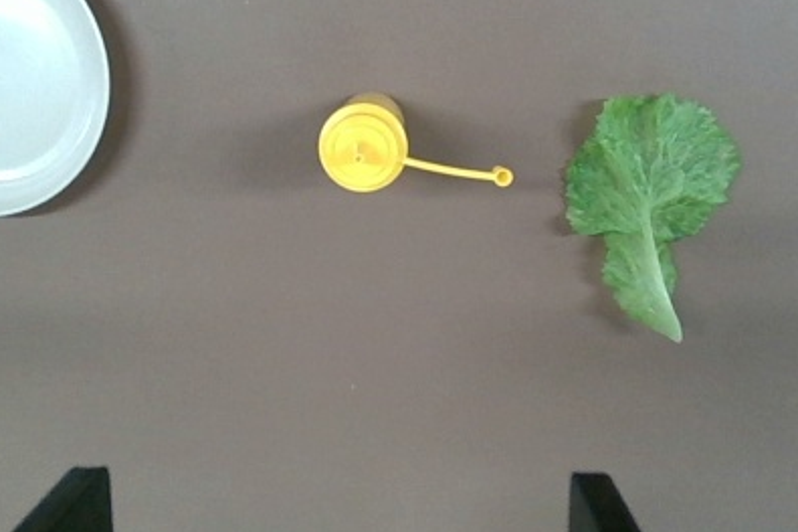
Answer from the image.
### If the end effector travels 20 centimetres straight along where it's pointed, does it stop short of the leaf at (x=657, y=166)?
yes

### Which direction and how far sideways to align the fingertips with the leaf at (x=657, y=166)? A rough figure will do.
19 centimetres right

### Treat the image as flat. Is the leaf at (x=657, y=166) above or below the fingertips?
above

